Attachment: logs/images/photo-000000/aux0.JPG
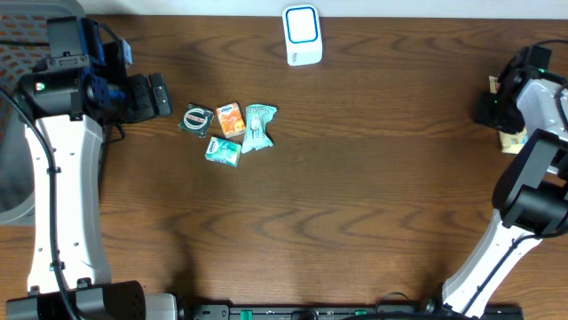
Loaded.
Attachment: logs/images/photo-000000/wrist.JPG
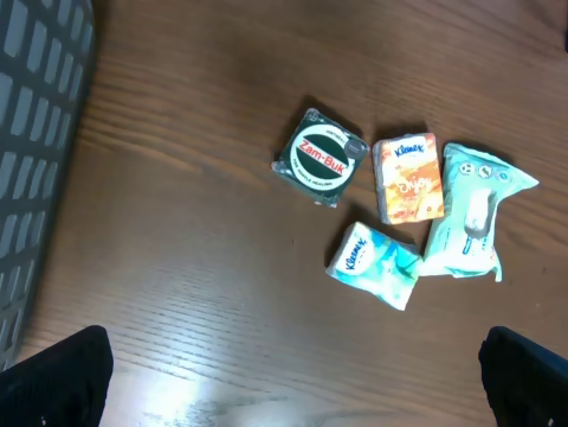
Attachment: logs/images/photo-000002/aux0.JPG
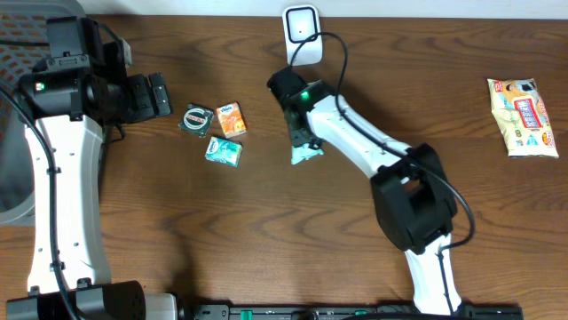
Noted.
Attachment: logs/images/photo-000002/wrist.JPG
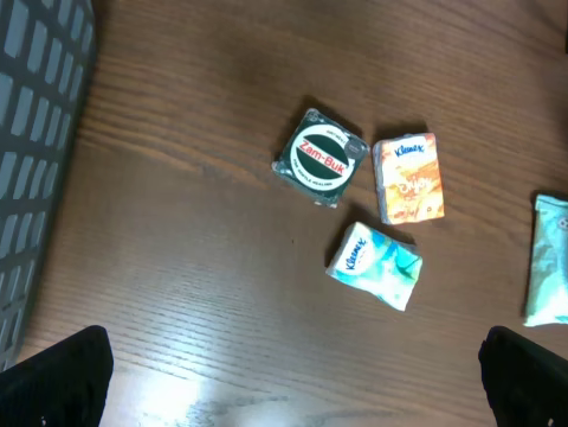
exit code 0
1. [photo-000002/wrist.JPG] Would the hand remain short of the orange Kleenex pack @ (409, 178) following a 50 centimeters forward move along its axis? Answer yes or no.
no
